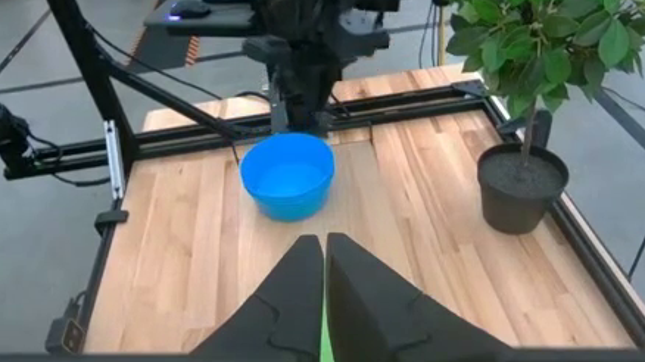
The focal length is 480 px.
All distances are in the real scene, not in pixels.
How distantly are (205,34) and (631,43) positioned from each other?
3.495 feet

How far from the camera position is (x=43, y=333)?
63.74 inches

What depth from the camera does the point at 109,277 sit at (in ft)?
2.46

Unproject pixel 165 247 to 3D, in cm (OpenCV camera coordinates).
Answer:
(-26.4, 11.3, 78.4)

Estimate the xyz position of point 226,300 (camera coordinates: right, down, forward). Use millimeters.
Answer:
(-144, 177, 700)

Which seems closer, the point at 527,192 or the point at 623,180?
the point at 527,192

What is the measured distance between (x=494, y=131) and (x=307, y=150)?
18.07 inches

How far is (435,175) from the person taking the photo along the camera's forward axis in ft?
2.82

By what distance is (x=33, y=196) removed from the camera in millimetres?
2165

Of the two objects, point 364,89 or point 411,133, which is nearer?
point 411,133

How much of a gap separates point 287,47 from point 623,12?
32.8cm

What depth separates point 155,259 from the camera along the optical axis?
0.77 metres

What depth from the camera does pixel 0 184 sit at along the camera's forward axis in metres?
2.24

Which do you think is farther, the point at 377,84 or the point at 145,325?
the point at 377,84

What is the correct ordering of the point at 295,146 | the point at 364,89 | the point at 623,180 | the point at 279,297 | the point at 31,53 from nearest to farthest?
the point at 279,297 → the point at 295,146 → the point at 364,89 → the point at 623,180 → the point at 31,53

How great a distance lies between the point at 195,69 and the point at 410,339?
9.848ft

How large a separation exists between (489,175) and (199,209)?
0.48 meters

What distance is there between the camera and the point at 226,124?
961 mm

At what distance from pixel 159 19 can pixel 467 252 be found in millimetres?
1062

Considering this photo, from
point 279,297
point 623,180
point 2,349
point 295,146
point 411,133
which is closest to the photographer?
point 279,297

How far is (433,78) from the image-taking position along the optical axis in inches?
41.90

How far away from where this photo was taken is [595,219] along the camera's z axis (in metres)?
1.82

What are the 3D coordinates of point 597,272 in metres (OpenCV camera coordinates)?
(0.369, 0.124, 0.682)
